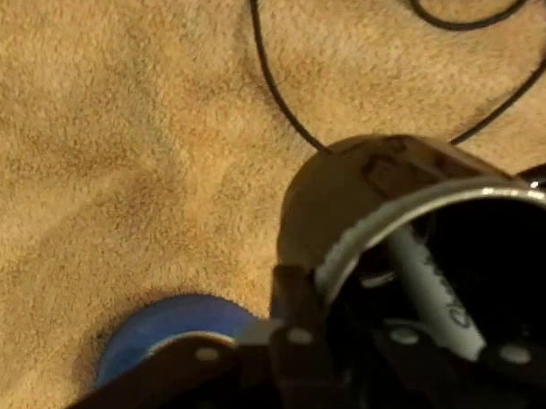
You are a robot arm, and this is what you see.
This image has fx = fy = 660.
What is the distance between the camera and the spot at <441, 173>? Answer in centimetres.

about 16.2 centimetres

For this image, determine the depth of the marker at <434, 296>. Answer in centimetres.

about 16.6 centimetres

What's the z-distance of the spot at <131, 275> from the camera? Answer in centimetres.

about 35.7 centimetres

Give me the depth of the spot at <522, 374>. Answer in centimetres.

about 12.0 centimetres

